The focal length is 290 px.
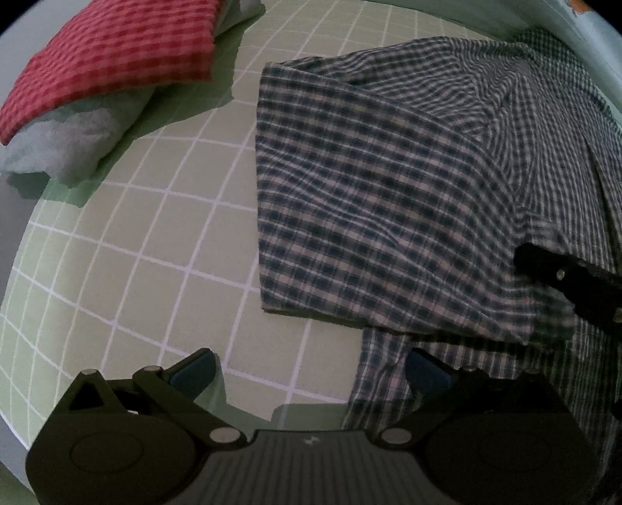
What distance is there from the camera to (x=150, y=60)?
0.135 m

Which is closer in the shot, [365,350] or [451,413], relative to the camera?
[451,413]

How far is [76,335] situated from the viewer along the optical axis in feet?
0.476

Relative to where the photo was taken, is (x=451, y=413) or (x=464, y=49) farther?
(x=464, y=49)

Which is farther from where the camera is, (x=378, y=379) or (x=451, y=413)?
(x=378, y=379)

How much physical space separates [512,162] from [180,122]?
0.254 meters

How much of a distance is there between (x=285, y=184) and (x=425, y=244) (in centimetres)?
8.2

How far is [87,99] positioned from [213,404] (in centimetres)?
22.2

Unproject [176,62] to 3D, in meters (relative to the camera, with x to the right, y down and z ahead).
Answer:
(-0.089, -0.143, 0.143)

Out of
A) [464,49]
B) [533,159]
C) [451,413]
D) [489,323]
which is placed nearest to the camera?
[451,413]

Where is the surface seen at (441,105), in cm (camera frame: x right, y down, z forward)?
(9.9, -12.6, 17.6)

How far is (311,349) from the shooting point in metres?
0.147

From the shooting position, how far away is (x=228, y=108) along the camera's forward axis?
7.49 inches

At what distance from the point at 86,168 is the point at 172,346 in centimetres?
14.2

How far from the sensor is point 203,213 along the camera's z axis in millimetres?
166

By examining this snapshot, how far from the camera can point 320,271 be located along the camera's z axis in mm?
145

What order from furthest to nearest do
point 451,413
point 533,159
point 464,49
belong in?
point 464,49, point 533,159, point 451,413

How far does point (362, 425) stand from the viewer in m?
0.130

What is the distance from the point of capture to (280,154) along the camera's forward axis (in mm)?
168

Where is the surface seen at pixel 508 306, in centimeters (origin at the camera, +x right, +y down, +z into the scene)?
(11.7, 1.9, 14.1)

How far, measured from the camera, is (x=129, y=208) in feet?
0.549

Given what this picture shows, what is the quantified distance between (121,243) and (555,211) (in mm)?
300

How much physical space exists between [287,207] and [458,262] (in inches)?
3.70
